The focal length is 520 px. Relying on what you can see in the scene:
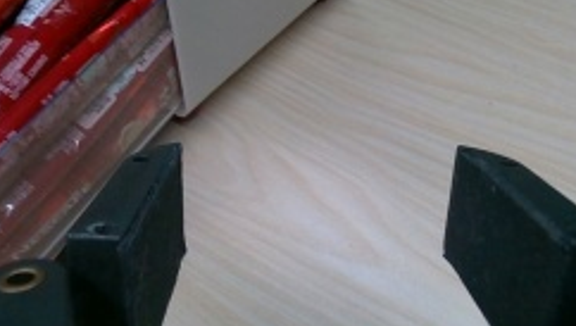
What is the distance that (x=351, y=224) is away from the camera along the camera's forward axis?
225 millimetres

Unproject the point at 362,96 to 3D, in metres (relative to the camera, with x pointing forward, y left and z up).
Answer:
(0.271, -0.039, 0.035)

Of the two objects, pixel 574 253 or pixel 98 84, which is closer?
pixel 574 253

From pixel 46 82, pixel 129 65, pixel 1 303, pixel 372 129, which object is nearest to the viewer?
pixel 1 303

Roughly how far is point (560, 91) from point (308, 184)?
15.1 cm

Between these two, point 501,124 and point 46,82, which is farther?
point 501,124

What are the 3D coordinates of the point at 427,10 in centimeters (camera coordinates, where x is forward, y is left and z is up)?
(31.8, -8.5, 9.4)

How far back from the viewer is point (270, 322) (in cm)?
19.7

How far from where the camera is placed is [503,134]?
0.852 ft

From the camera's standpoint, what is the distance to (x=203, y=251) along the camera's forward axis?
214 millimetres

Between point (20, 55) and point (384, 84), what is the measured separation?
6.96 inches

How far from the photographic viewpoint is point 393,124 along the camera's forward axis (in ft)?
0.853

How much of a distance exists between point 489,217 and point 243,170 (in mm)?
159

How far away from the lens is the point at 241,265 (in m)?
0.211

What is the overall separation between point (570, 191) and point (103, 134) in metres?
0.205

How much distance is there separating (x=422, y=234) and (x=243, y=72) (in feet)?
0.412

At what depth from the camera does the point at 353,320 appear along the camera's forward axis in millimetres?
200

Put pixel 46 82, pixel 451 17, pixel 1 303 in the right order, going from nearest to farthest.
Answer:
pixel 1 303
pixel 46 82
pixel 451 17

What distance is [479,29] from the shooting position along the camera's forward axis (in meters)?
0.309

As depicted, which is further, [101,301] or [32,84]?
[32,84]

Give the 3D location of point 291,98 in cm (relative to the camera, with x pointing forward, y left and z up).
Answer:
(26.8, -0.2, 3.4)

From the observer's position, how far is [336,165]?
244 mm

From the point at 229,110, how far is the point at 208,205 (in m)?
0.057
